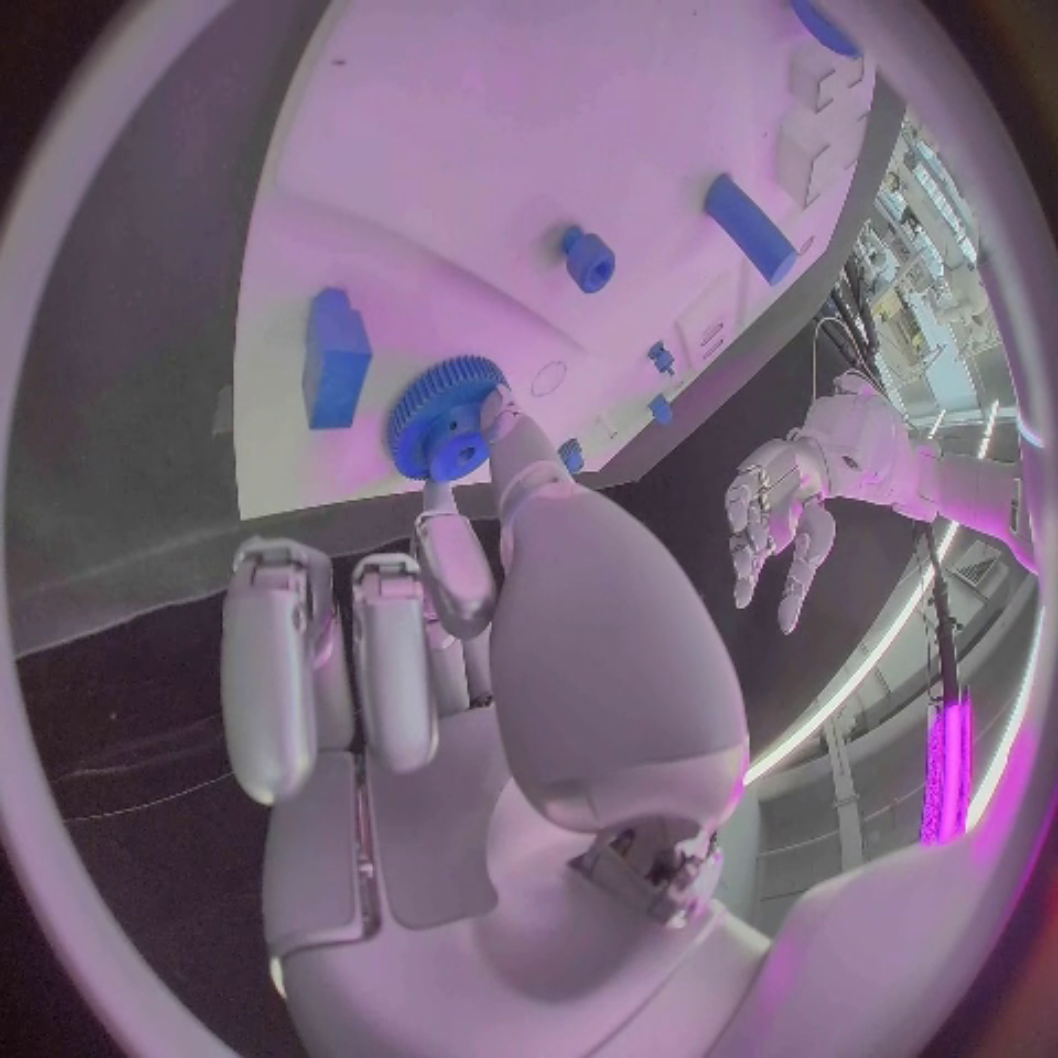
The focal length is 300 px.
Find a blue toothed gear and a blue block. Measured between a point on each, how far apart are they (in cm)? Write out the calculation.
Blue toothed gear: pixel (435, 428), depth ≈ 11.4 cm
Blue block: pixel (336, 340), depth ≈ 5.4 cm
Difference across the image ≈ 0.7 cm
Depth difference = 11.4 - 5.4 = 6.0 cm
Straight-line distance = √(difference across the image² + depth difference²) = √(0.7² + 6.0²) = 6.0 cm
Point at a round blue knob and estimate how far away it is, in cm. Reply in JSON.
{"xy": [589, 258], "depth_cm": 6.9}
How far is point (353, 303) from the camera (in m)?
0.067
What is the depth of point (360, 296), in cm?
6.7
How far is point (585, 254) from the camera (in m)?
0.069
